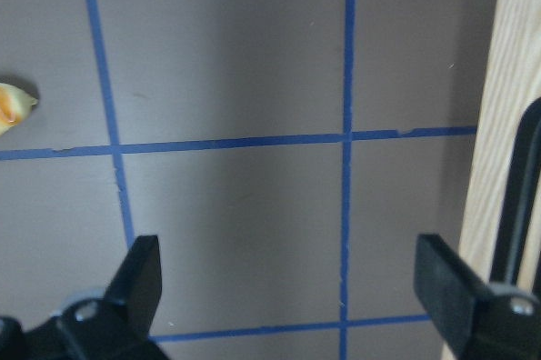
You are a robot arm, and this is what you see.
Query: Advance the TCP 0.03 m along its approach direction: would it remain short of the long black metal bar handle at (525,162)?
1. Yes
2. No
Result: 1
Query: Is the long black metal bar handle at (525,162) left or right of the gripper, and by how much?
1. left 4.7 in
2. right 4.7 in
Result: 2
